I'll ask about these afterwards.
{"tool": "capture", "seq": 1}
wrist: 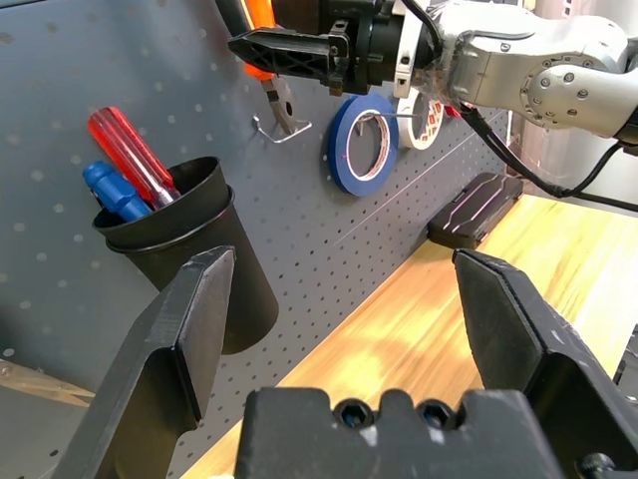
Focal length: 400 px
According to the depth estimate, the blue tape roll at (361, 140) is 462 mm from the camera.
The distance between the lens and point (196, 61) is 302 mm.
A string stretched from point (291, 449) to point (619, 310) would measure 553 mm.
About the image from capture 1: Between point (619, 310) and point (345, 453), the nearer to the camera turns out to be point (345, 453).
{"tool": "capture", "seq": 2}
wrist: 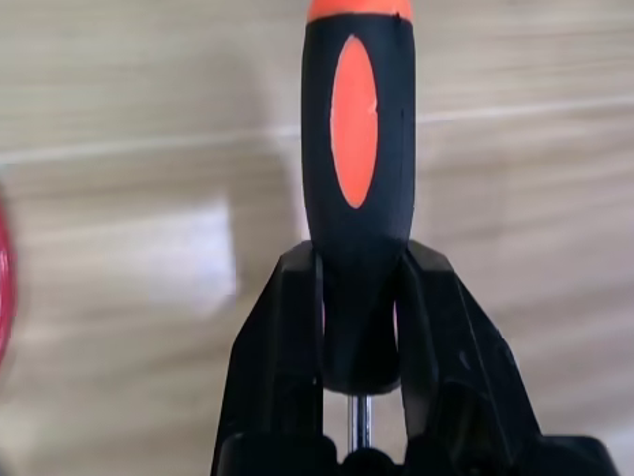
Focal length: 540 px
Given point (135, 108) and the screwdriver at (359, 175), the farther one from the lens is point (135, 108).
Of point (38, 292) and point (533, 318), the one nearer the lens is point (38, 292).
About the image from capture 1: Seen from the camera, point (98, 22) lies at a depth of 250 mm.
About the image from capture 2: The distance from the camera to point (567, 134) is 229 mm.
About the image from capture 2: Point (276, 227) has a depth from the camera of 198 mm.
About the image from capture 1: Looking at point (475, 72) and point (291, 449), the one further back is point (475, 72).
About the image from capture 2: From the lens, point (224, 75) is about 203 mm away.
